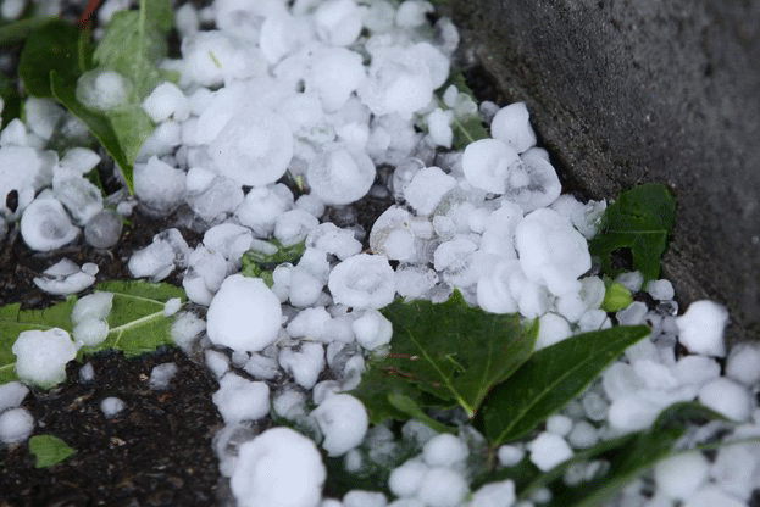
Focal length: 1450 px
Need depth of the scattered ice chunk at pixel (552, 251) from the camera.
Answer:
The image puts the scattered ice chunk at pixel (552, 251) at a depth of 0.35 metres.
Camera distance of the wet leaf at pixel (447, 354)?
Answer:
The z-distance from the camera to the wet leaf at pixel (447, 354) is 0.33 metres.
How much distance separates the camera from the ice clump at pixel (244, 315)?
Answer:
Relative to the camera, the ice clump at pixel (244, 315) sits at a depth of 0.35 metres.
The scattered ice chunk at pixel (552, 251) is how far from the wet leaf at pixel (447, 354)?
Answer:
The distance separating the wet leaf at pixel (447, 354) and the scattered ice chunk at pixel (552, 251) is roughly 0.04 metres.
